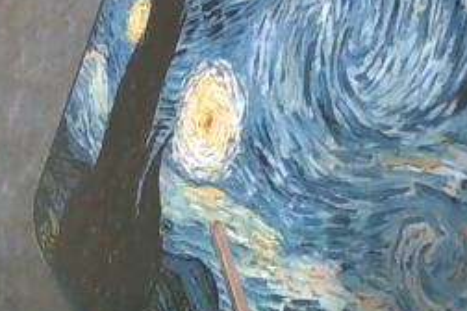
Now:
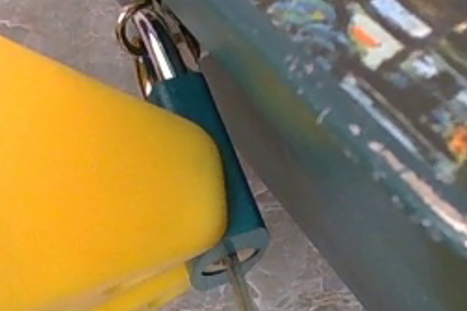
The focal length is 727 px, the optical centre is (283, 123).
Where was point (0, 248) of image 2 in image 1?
out of view
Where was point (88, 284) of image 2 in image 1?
out of view
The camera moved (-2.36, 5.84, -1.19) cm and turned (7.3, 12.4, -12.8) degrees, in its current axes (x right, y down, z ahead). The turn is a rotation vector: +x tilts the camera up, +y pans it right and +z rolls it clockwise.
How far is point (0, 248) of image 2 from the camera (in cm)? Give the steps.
In image 1: out of view, so can't triangulate
Depth ≈ 7.0 cm
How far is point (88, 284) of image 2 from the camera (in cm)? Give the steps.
In image 1: out of view, so can't triangulate
Depth ≈ 7.5 cm
